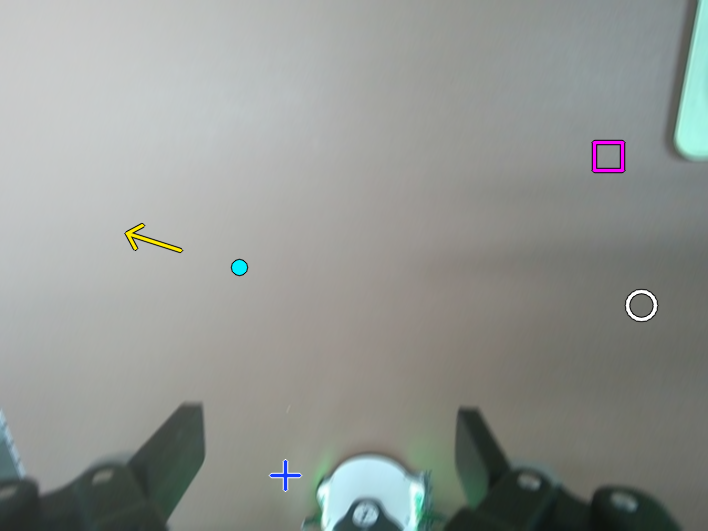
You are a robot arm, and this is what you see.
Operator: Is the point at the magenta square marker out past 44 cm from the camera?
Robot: Yes.
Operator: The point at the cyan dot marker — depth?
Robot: Roughly 65.1 cm.
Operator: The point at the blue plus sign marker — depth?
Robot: Roughly 76.1 cm.
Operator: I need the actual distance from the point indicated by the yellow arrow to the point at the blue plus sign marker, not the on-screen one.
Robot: Roughly 48.8 cm.
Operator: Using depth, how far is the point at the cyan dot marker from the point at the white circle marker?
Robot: Roughly 60.4 cm.
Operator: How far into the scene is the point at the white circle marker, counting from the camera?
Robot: Roughly 63.3 cm.
